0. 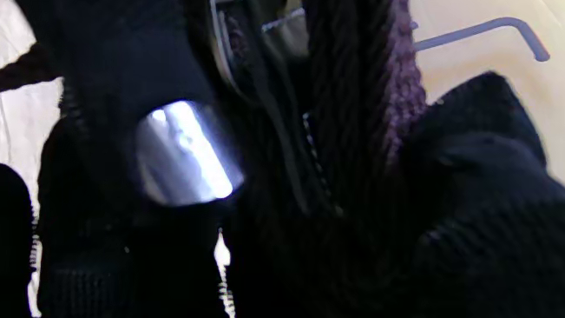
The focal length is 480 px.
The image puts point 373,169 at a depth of 4 inches.
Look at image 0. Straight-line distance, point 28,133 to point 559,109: 18 inches.
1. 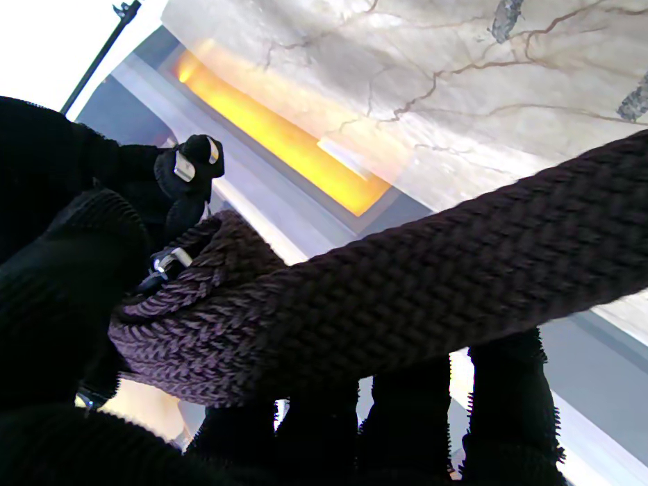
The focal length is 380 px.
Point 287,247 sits 22 inches from the camera.
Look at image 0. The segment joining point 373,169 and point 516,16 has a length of 20 inches.
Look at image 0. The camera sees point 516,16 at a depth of 21 inches.
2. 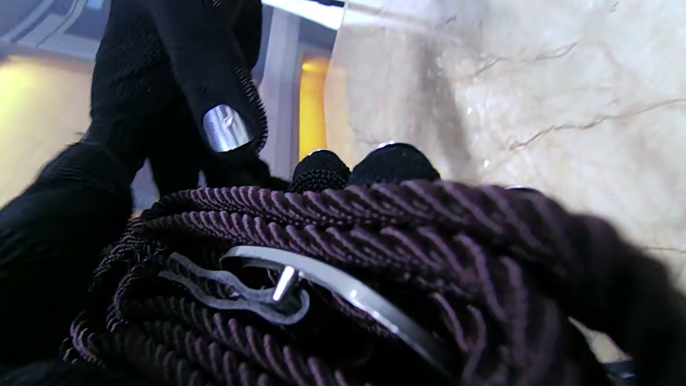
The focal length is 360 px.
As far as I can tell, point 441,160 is 12 inches from the camera.
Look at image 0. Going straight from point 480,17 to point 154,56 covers 21 inches.
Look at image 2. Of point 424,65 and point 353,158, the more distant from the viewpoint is point 353,158.
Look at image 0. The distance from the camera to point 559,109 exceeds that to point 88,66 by 16 inches.
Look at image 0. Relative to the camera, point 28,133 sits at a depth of 14 inches.
